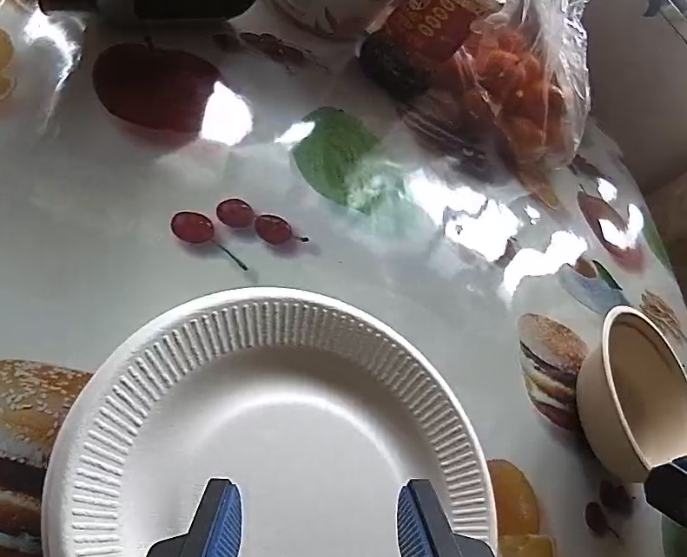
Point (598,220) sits 51 centimeters from the camera.
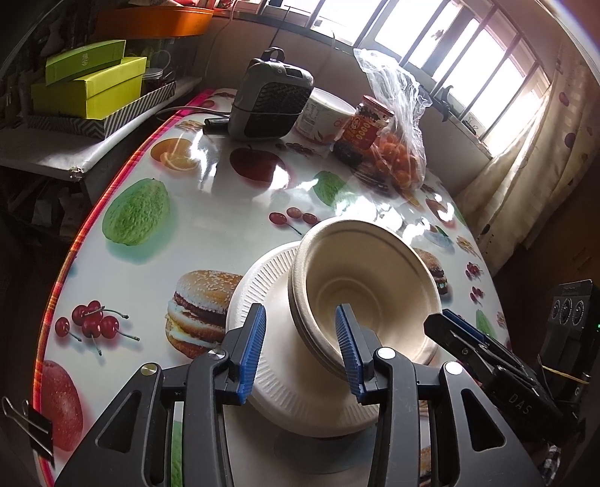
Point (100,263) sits 15 centimeters from the camera.
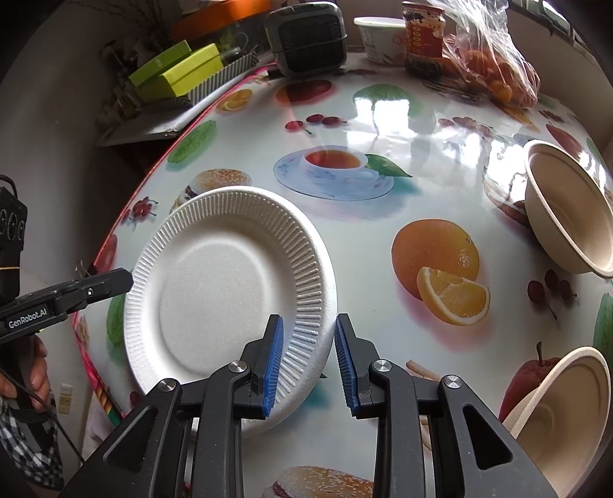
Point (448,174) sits 17 centimeters from the camera.
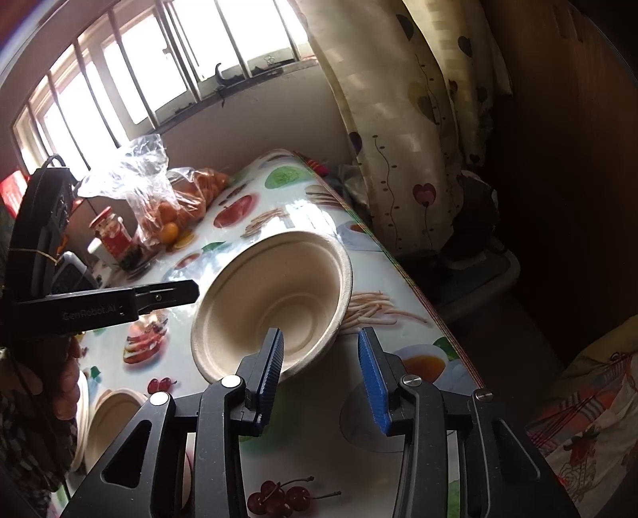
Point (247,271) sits 21 centimeters from the camera.
